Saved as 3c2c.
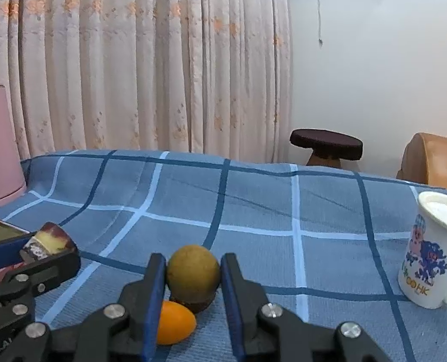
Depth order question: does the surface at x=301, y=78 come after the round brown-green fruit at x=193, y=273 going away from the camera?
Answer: yes
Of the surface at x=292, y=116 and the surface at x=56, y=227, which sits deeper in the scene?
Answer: the surface at x=292, y=116
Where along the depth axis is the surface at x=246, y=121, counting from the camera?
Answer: ~2082 mm
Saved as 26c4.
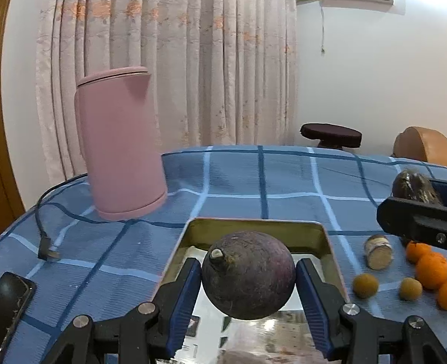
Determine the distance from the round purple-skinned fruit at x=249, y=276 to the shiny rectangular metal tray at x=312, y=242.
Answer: ~173 mm
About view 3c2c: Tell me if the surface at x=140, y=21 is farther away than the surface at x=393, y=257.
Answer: yes
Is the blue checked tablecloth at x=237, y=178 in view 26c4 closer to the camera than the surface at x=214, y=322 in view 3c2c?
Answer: no
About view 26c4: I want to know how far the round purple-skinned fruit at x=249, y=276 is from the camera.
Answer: ~98 mm
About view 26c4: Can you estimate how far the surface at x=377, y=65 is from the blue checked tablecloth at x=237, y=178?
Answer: ~2526 mm
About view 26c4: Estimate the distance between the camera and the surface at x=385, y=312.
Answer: ~160 mm
